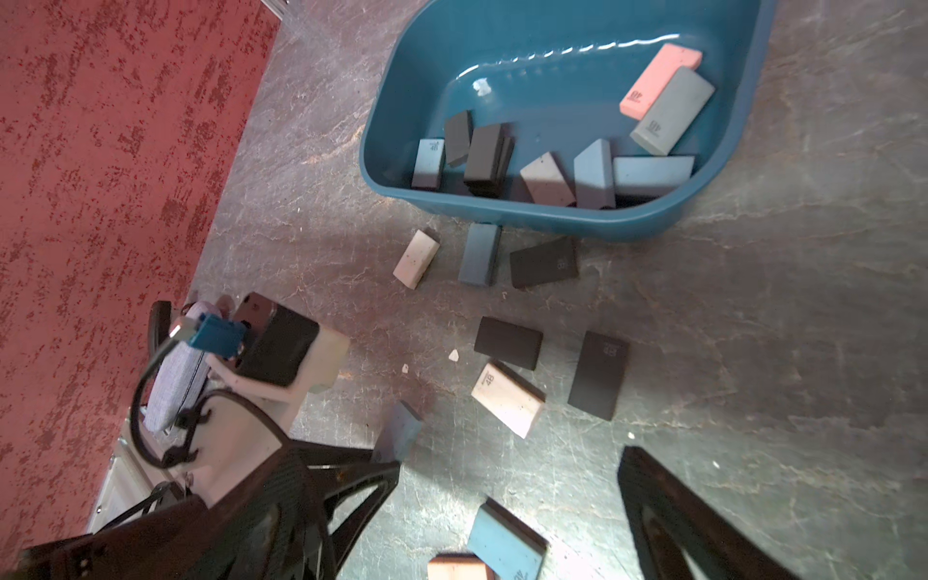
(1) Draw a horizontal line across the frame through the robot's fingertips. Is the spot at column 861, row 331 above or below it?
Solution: above
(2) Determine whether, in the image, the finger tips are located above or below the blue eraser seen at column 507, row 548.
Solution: above
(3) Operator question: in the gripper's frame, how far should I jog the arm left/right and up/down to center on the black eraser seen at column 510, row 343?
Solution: right by 3.5 centimetres, down by 4.6 centimetres
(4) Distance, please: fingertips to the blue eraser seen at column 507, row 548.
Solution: 14.4 centimetres
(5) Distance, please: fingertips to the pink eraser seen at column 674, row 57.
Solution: 25.9 centimetres
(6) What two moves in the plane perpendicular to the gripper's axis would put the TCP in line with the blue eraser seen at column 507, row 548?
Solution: right by 2.9 centimetres, down by 13.3 centimetres
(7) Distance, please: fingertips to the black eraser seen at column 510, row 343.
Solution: 13.4 centimetres
